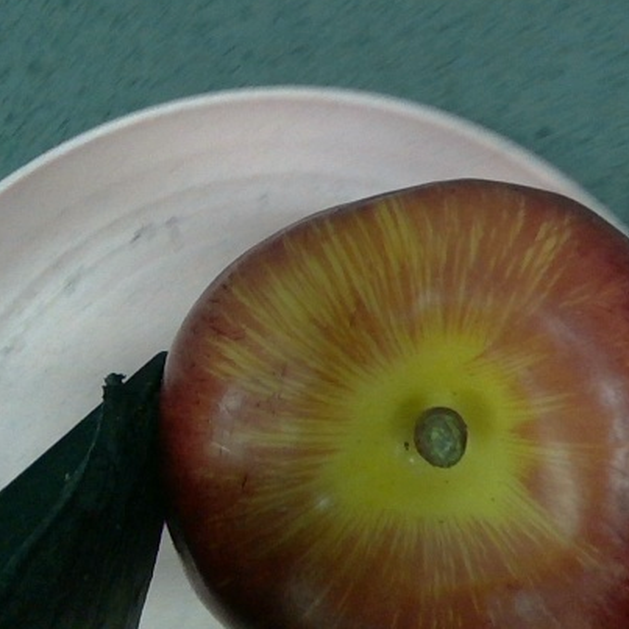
> Panning which way, left or right, would be a mistake if you want the plate located at column 69, row 277 centred in the shot?
right
> With the least rotation, the arm should get the apple located at column 437, row 419 off the edge of the image. Should the camera yaw right or left?
left
> Sliding the camera sideways to centre the plate located at column 69, row 277, which way should it move, right or left?
left
